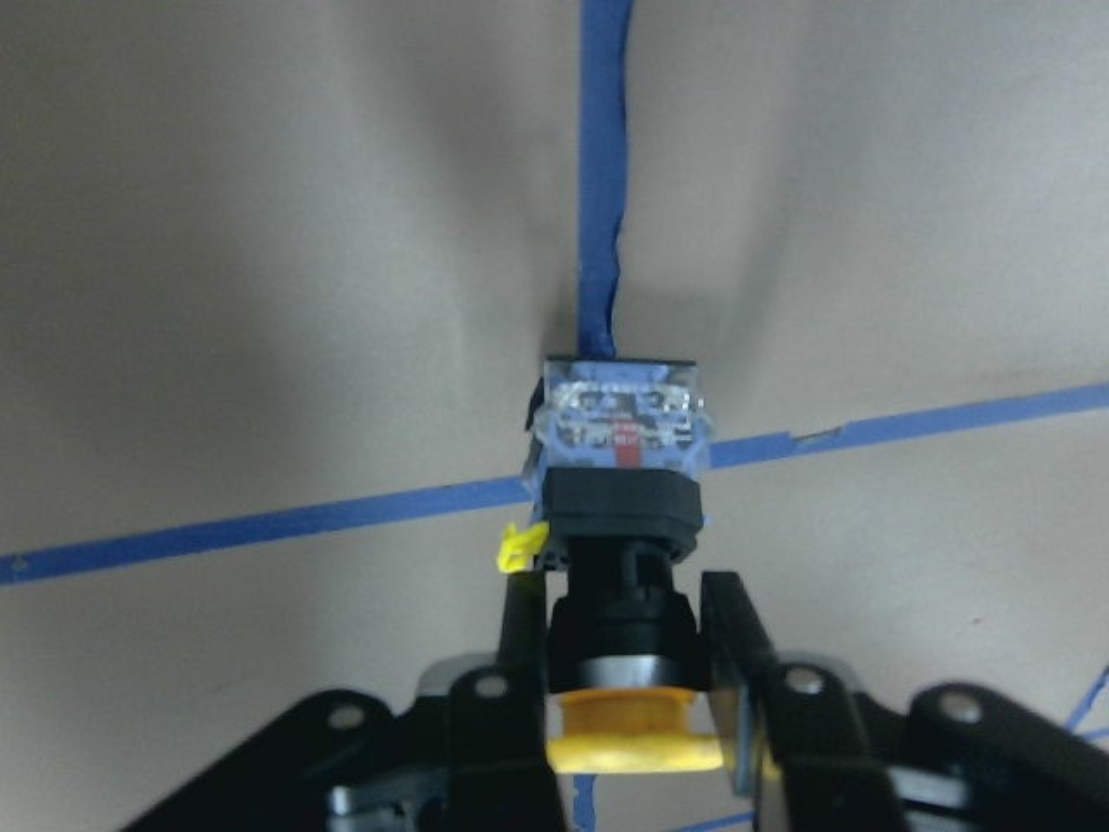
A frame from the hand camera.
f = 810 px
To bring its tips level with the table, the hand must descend 5.6 centimeters.
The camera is 14.7 centimeters above the table.
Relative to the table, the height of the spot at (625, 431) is 4.0 centimeters.
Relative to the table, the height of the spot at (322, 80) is 0.0 centimeters.
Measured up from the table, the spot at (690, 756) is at 8.8 centimeters.
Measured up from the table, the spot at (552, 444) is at 4.1 centimeters.
